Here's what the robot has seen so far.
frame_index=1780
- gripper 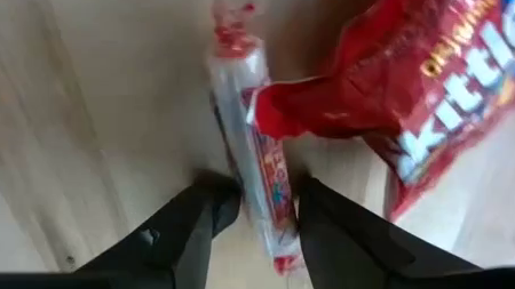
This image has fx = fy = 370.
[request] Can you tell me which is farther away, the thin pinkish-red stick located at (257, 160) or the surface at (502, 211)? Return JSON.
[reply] {"answer": "surface at (502, 211)"}
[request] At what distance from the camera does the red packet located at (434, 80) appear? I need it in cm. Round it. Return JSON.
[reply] {"answer_cm": 7}
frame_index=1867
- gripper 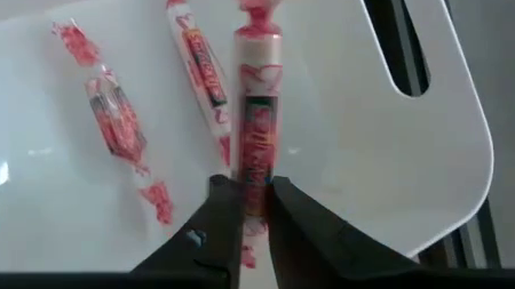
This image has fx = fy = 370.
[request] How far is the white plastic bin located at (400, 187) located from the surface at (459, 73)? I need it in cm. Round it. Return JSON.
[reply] {"answer_cm": 5}
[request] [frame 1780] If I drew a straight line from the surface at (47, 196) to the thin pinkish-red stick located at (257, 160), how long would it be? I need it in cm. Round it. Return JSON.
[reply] {"answer_cm": 5}
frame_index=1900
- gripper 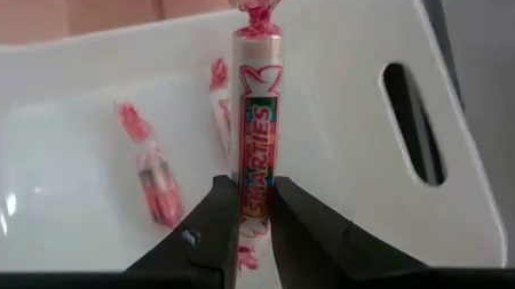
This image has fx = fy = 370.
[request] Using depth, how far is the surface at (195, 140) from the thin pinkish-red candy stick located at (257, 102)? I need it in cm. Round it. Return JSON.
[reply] {"answer_cm": 10}
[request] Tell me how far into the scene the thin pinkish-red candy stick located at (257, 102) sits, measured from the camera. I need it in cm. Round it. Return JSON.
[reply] {"answer_cm": 9}
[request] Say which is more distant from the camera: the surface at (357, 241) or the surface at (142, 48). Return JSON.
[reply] {"answer": "surface at (142, 48)"}
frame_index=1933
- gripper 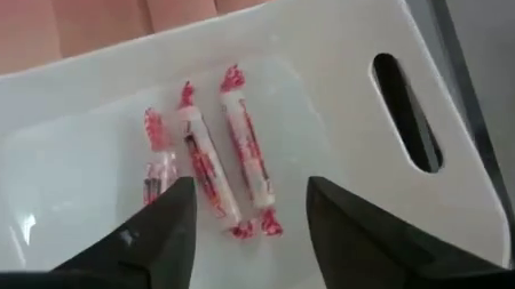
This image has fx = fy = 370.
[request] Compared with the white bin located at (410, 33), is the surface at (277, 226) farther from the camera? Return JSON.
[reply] {"answer": true}
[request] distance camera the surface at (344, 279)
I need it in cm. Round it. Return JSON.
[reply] {"answer_cm": 9}
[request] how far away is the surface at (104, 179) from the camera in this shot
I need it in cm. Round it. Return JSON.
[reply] {"answer_cm": 17}
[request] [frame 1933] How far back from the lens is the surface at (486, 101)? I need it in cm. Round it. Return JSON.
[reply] {"answer_cm": 28}
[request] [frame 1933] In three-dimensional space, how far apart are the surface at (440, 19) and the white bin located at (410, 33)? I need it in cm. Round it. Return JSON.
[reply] {"answer_cm": 15}
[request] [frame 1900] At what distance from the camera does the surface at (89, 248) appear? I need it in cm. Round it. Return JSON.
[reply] {"answer_cm": 16}
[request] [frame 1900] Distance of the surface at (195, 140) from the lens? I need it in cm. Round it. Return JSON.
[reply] {"answer_cm": 18}
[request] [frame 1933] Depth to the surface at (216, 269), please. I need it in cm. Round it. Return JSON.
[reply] {"answer_cm": 18}
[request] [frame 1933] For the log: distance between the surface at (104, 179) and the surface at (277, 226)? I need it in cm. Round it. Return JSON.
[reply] {"answer_cm": 9}
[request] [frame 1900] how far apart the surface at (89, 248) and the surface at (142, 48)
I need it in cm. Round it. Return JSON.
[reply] {"answer_cm": 9}
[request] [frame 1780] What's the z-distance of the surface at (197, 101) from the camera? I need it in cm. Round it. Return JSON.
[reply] {"answer_cm": 8}
